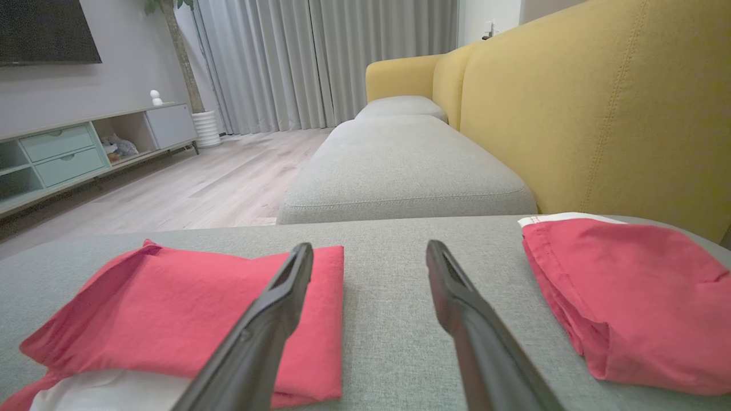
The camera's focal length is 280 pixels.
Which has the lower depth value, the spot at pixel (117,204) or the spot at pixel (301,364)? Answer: The closer one is the spot at pixel (301,364).
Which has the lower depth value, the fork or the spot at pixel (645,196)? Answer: There isn't a fork in this view.
